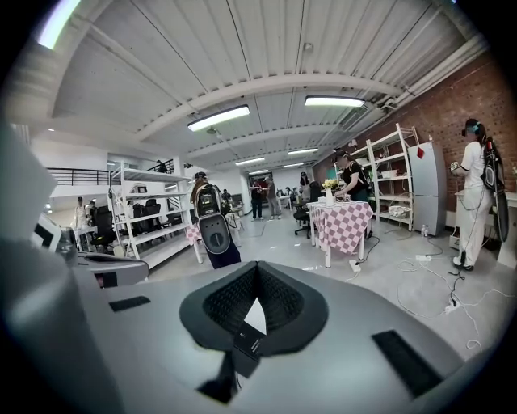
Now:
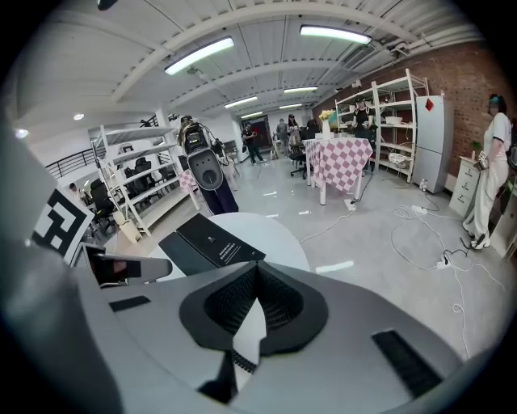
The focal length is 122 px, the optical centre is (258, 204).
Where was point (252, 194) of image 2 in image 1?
[256, 253]
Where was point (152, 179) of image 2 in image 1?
[158, 222]
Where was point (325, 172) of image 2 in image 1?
[330, 237]
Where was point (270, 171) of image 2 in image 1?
[274, 227]
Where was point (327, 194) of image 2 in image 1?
[332, 256]
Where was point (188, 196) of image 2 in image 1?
[192, 246]
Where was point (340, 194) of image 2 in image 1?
[345, 255]
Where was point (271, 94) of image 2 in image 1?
[277, 155]
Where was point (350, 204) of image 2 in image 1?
[355, 266]
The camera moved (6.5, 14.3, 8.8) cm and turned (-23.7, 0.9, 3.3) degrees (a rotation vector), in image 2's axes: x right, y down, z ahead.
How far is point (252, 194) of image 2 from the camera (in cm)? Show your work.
In image 1: (256, 253)
Lens distortion: small
Without the rotation = (256, 253) rotated by (23.7, -0.9, -3.3) degrees = (255, 200)
Shift in y = 200 - 194 = 6 px, too small to triangulate
Depth by eye ≈ 227.3 cm
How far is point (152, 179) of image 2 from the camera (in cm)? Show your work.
In image 1: (158, 222)
Lens distortion: too large to triangulate
Depth by eye ≈ 249.2 cm
